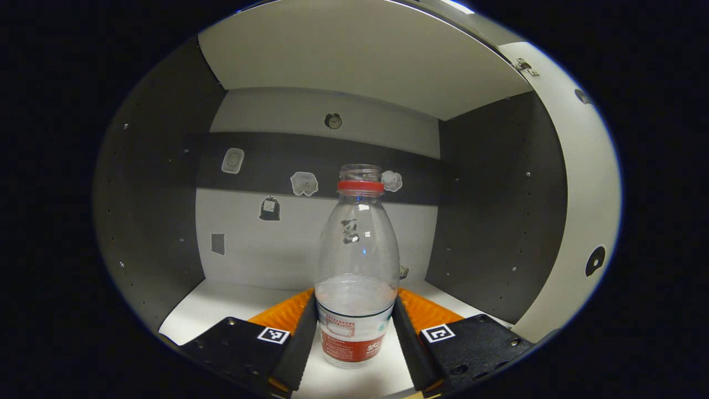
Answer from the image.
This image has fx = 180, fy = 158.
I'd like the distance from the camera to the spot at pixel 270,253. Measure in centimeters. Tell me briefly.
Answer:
About 27.1 centimeters from the camera.
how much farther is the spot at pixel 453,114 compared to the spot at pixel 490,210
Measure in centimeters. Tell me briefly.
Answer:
Roughly 6.6 centimeters.
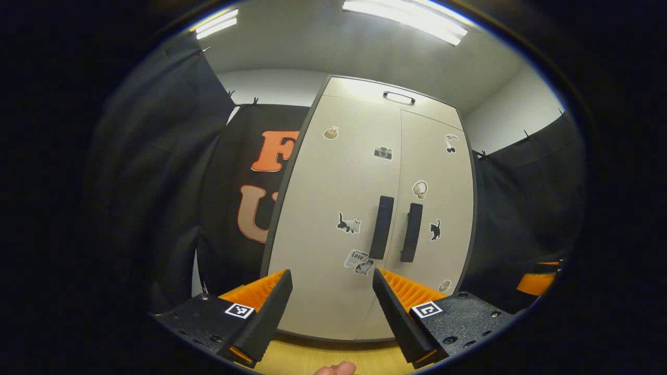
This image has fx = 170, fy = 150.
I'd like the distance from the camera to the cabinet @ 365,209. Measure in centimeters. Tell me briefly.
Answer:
About 35.6 centimeters from the camera.
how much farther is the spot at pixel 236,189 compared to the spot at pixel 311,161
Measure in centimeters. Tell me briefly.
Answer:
Roughly 42.8 centimeters.
